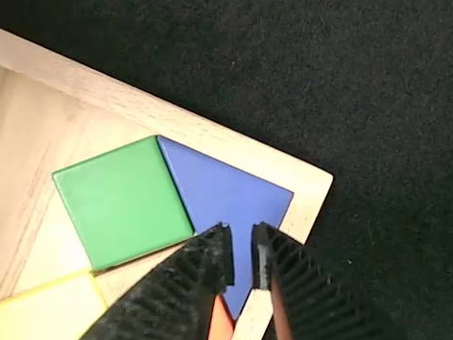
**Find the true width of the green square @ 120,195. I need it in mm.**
36 mm

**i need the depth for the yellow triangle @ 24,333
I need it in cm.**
15.0 cm

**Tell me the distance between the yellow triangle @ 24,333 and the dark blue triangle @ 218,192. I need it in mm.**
83 mm

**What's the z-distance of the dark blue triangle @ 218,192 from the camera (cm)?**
14.7 cm

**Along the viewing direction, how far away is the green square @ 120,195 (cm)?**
14.3 cm

